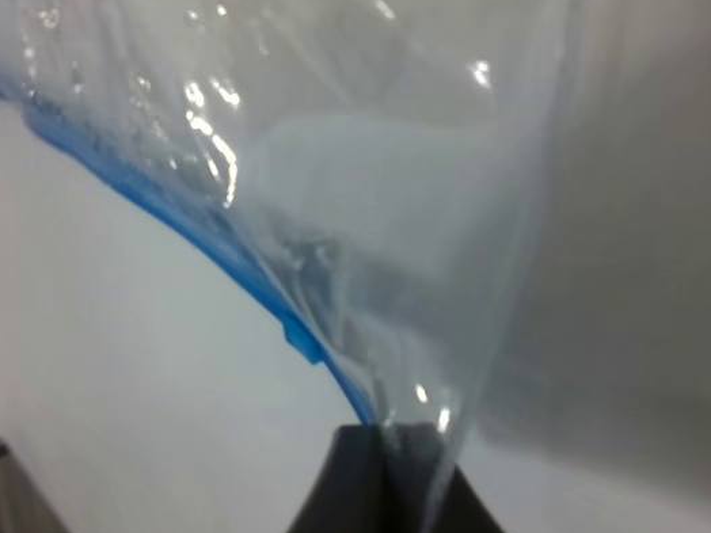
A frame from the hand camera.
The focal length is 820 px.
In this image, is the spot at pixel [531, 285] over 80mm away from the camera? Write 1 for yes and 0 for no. 1
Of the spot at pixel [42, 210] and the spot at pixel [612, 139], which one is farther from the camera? the spot at pixel [42, 210]
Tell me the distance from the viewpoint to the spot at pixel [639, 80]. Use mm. 96mm
